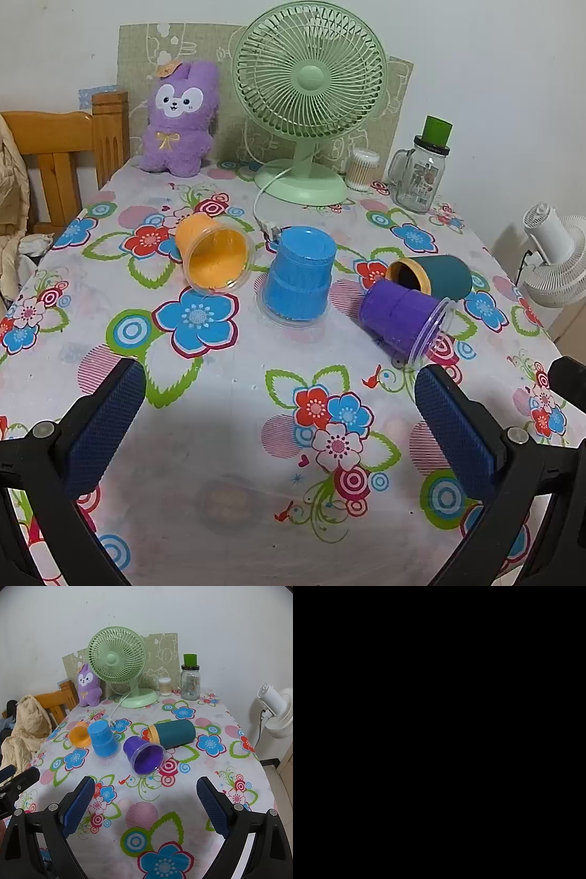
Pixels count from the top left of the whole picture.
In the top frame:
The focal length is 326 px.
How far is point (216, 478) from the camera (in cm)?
19.3
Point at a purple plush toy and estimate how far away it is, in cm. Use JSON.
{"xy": [181, 121], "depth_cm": 50.8}
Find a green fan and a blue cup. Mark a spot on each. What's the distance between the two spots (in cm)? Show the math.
Green fan: at (309, 100), depth ~ 39.9 cm
Blue cup: at (298, 277), depth ~ 29.2 cm
Offset across the image ~ 23.7 cm
Depth offset = 39.9 - 29.2 = 10.7 cm
Total distance = sqrt(offset across the image**2 + depth offset**2) = sqrt(23.7**2 + 10.7**2) = 26.0 cm
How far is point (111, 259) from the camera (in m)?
0.358
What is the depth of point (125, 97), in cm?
52.6
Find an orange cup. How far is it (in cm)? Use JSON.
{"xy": [214, 252], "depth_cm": 37.5}
